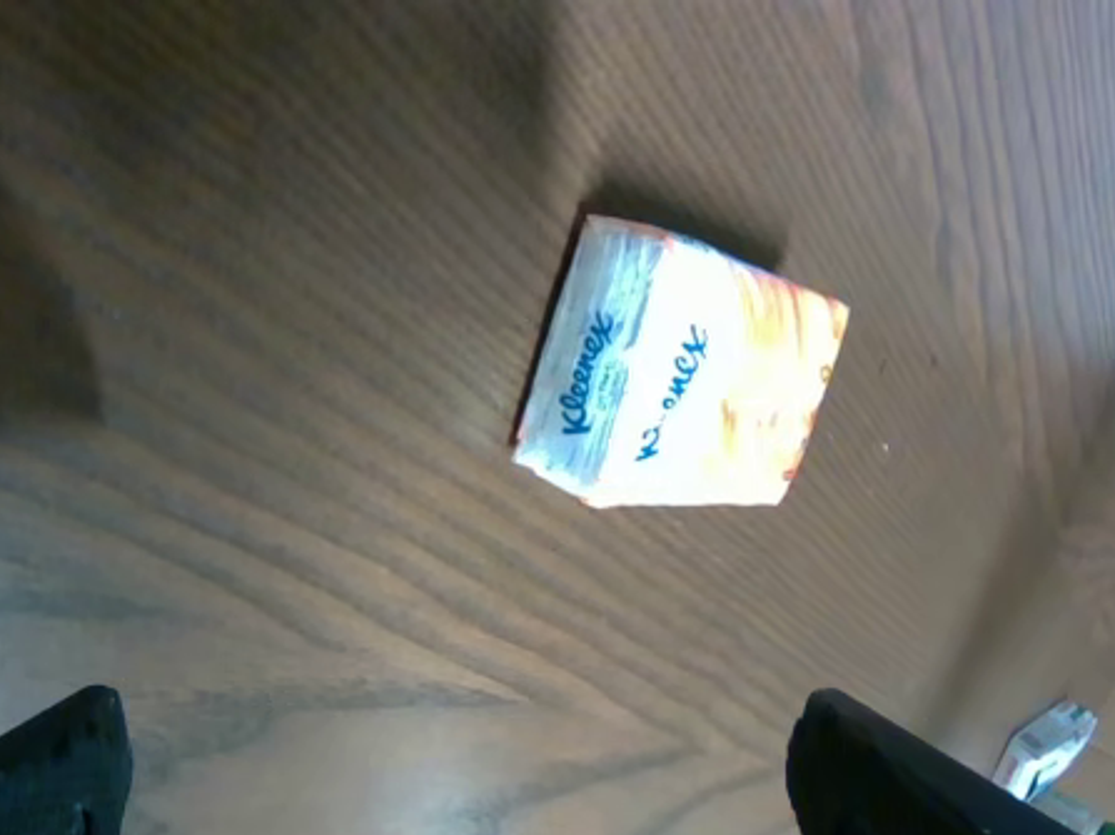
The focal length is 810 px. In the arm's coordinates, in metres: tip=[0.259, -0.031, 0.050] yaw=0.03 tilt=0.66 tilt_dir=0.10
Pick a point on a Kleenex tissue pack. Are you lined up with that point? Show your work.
Kleenex tissue pack: pixel (679, 395)
Where the gripper would land if lowered straight down: (226, 525)
Gap right in the picture ≈ 0.081 m
Gap up in the picture ≈ 0.016 m
Picture right, in the arm's axes = (cos(yaw), sin(yaw)) = (cos(0.03), sin(0.03)) = (1.000, 0.030)
Picture up, in the arm's axes = (-sin(yaw), cos(yaw)) = (-0.030, 1.000)
Move = gap right · picture right + gap up · picture up = 0.081 · (1.000, 0.030) + 0.016 · (-0.030, 1.000) = (0.081, 0.018) m
New position = tip + move = (0.259, -0.031) + (0.081, 0.018) = (0.340, -0.013) m
Length of the move = √(0.081² + 0.018²) = 0.083 m
Lined up (within 0.02 m)? 0.083 ≥ 0.02, so no
